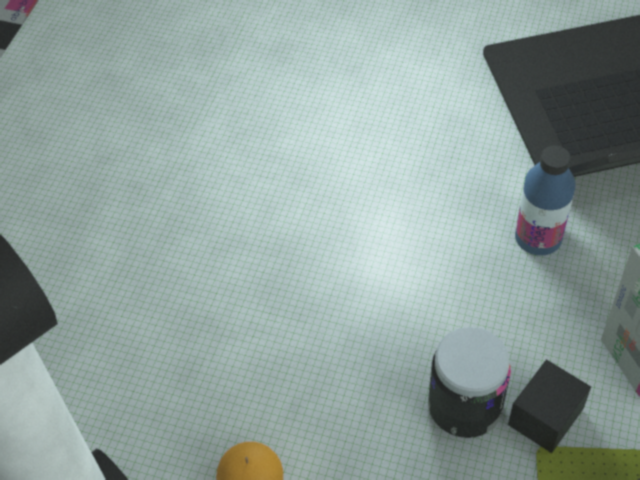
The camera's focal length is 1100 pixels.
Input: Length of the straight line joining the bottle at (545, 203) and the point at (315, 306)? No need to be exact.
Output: 0.3 m.
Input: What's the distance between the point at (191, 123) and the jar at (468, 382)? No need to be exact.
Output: 0.5 m.
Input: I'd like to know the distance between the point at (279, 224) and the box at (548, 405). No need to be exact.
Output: 0.4 m.
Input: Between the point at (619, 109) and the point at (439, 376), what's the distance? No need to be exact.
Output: 0.5 m.
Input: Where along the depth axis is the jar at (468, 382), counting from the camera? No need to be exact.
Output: 1.0 m.
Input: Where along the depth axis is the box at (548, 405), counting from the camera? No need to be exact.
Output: 1.1 m.
